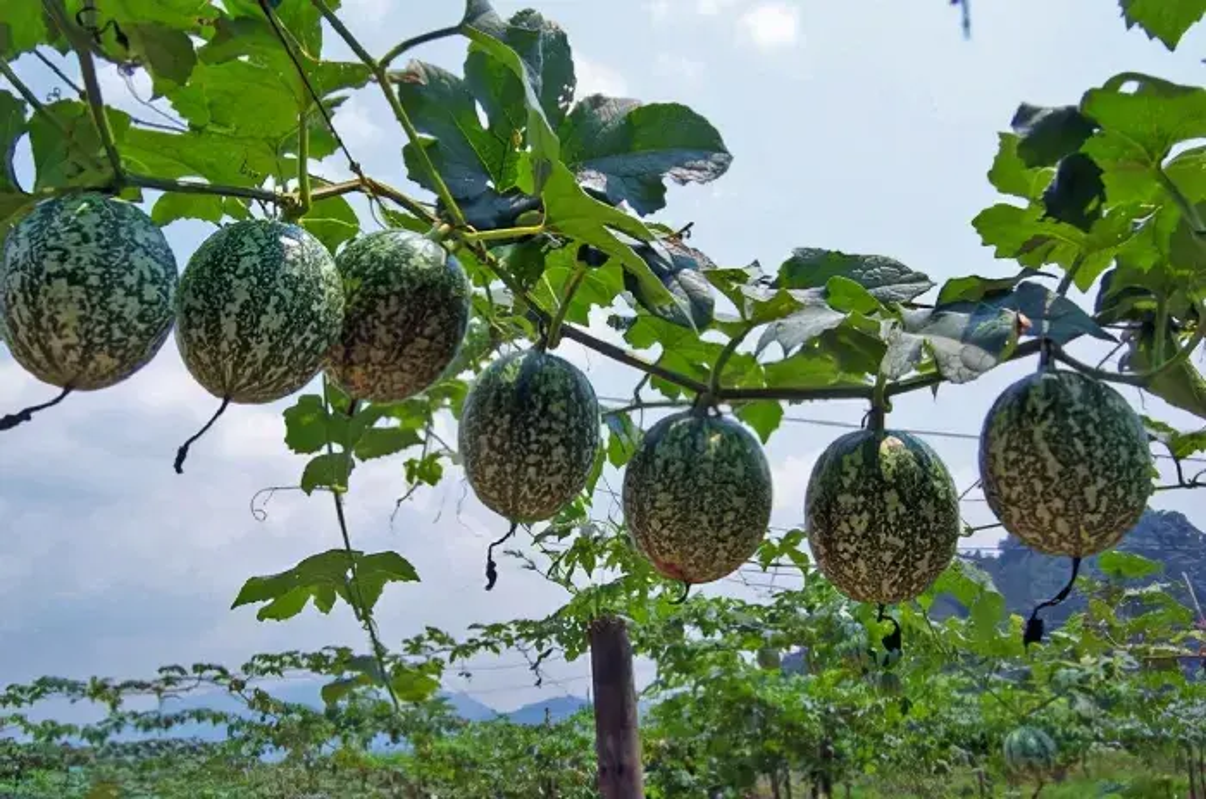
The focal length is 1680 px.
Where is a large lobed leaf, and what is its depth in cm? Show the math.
Position in the image: (640, 148)
Edge pixels: (560, 138), (731, 159)
Apparent span = sqrt((731 - 560)^2 + (159 - 138)^2) = 172 px
Real span: about 17.9 cm
Depth = focal length * real span / apparent span = 1680 * 17.9 / 172 = 174.8 cm
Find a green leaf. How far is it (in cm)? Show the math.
Position in the image: (324, 582)
Edge pixels: (231, 605), (410, 565)
Apparent span = sqrt((410 - 231)^2 + (605 - 565)^2) = 183 px
Real span: about 21.5 cm
Depth = focal length * real span / apparent span = 1680 * 21.5 / 183 = 197.4 cm
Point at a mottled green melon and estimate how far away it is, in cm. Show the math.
Position in the image: (1065, 464)
Edge pixels: (1027, 376), (1101, 550)
Apparent span = sqrt((1101 - 1027)^2 + (550 - 376)^2) = 189 px
Real span: about 18.6 cm
Depth = focal length * real span / apparent span = 1680 * 18.6 / 189 = 165.3 cm
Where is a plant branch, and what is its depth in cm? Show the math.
Position in the image: (354, 569)
Edge pixels: (323, 379), (395, 710)
Apparent span = sqrt((395 - 323)^2 + (710 - 379)^2) = 339 px
Real span: about 41.6 cm
Depth = focal length * real span / apparent span = 1680 * 41.6 / 339 = 206.2 cm
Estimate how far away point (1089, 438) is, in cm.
164.4
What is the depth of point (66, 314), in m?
1.430
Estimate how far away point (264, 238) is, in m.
1.503
